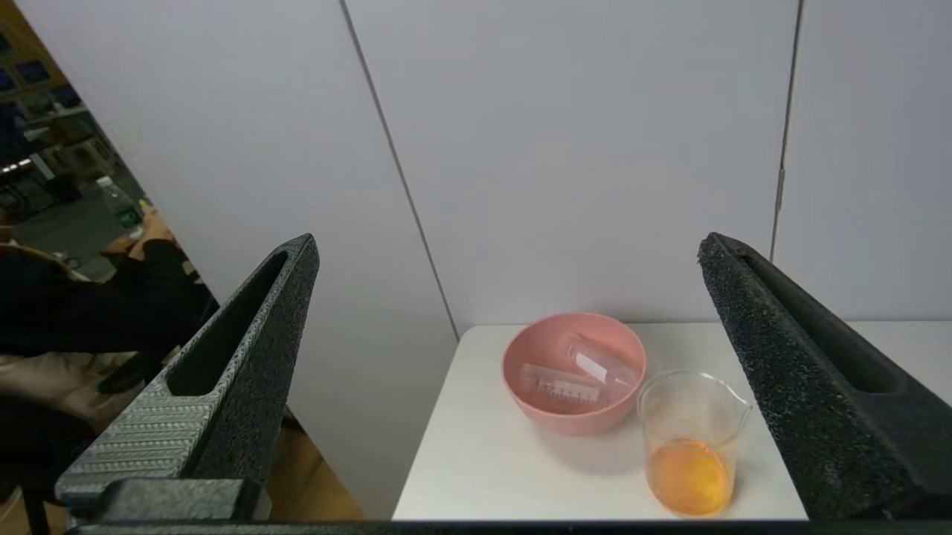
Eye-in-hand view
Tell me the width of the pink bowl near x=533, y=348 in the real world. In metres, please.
about 0.150m

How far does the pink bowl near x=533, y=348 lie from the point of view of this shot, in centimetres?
about 56.3cm

